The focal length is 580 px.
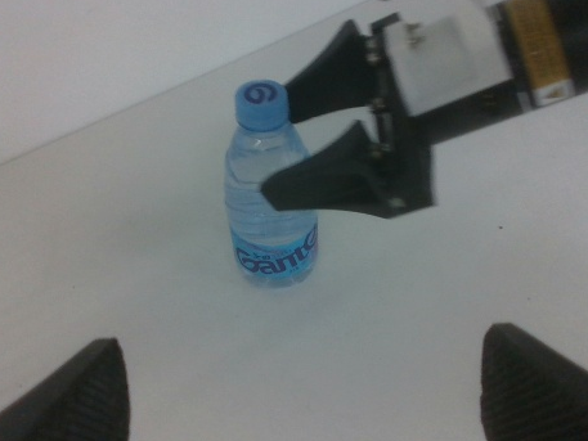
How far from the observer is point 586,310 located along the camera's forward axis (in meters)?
0.411

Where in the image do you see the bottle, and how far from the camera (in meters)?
(254, 210), 0.356 meters

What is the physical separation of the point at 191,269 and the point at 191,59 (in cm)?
23.3

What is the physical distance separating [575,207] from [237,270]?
0.278m

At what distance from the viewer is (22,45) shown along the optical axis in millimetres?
484

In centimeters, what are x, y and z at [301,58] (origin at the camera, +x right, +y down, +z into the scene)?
(0.8, -17.6, 63.3)

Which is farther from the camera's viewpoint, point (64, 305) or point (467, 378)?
point (64, 305)

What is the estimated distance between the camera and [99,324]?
43.3cm

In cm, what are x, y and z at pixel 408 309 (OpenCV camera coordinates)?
(8.3, 6.4, 42.3)

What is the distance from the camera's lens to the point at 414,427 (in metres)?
0.363

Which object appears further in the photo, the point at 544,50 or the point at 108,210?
the point at 108,210

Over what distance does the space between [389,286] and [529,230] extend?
0.124 metres

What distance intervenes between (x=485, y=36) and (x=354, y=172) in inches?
3.34

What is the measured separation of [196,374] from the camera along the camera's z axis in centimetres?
39.8

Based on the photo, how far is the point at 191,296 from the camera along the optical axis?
445 millimetres

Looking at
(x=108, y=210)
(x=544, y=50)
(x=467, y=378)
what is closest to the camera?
(x=544, y=50)

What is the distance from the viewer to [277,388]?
388 mm

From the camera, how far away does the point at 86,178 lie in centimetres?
54.3
